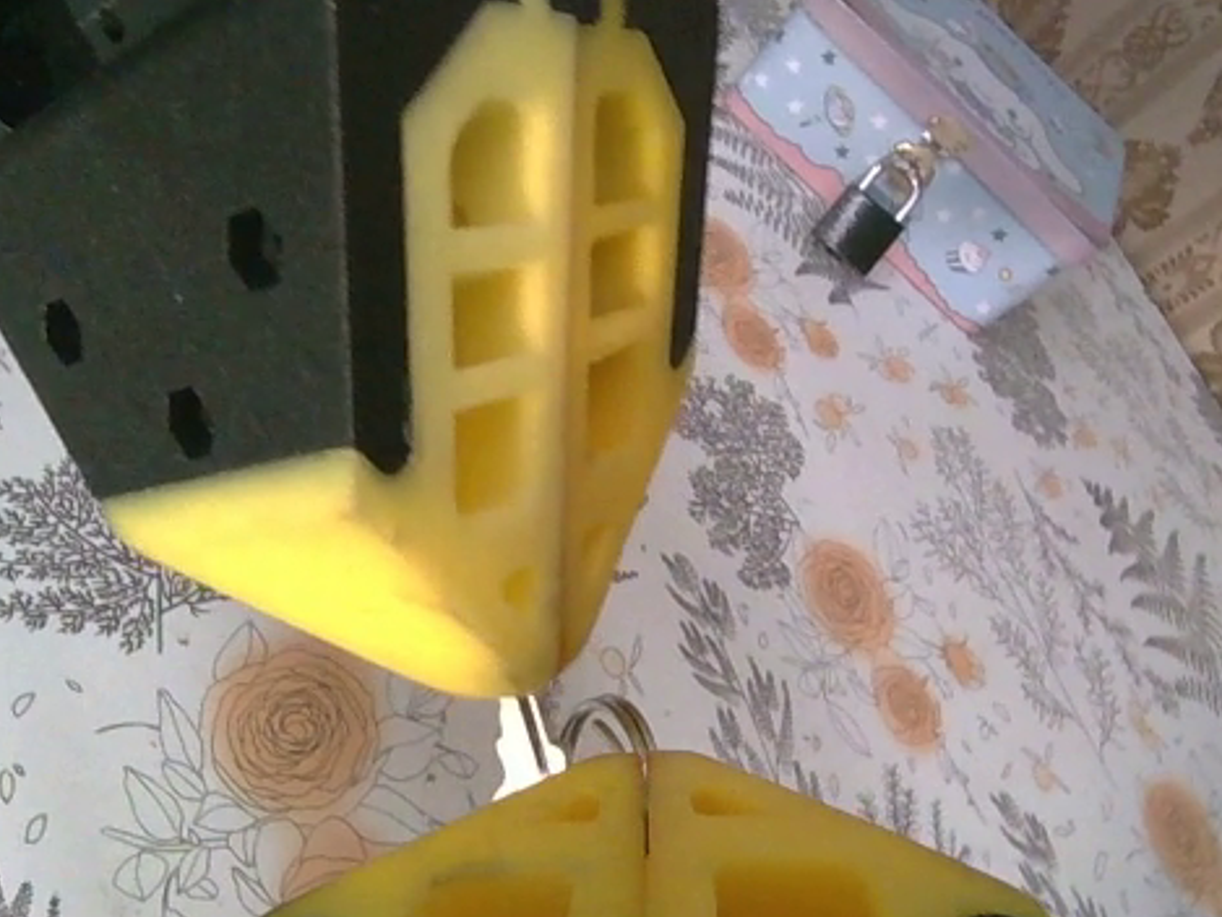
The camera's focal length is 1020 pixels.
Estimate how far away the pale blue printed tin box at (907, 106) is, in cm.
44.6
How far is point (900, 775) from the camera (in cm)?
32.6
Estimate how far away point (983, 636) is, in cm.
38.3
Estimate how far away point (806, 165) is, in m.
0.476
